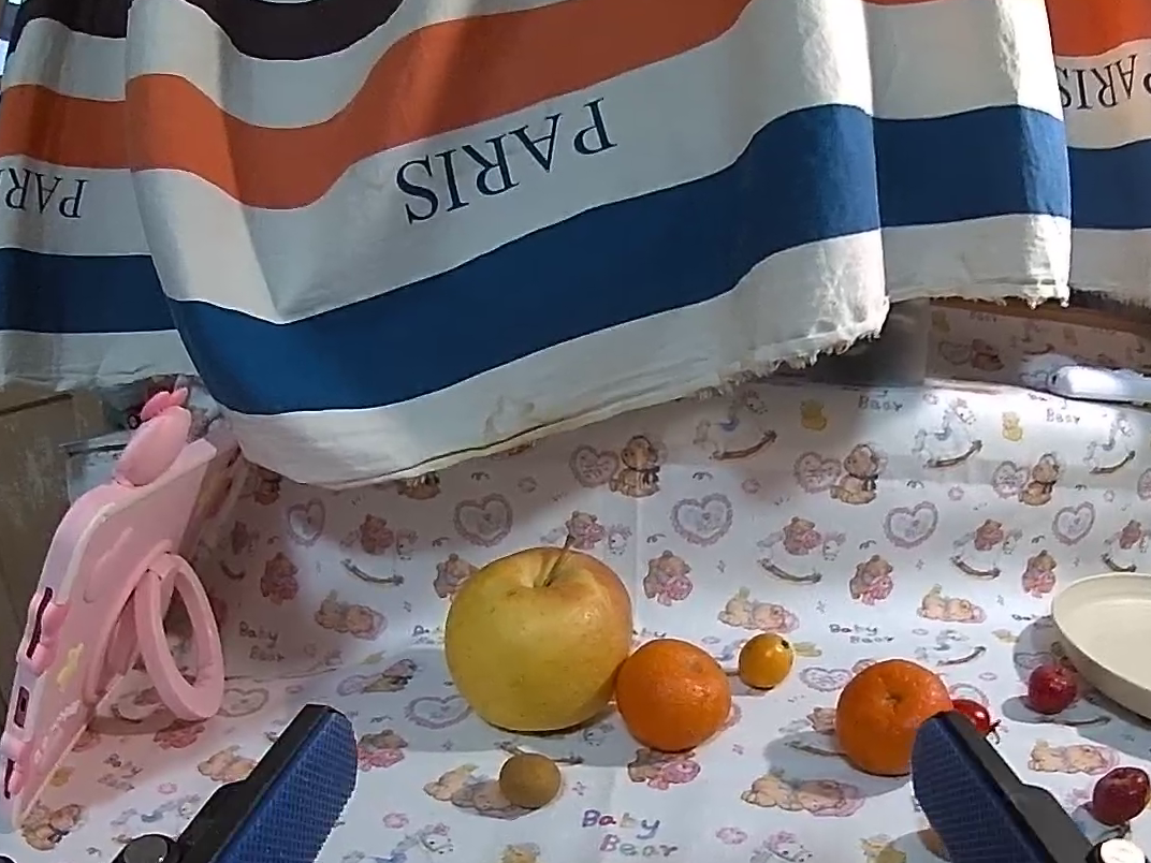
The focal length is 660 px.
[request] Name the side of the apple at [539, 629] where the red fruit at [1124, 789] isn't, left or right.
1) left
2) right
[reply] 1
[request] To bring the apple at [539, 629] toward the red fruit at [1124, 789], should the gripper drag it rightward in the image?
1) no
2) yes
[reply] 2
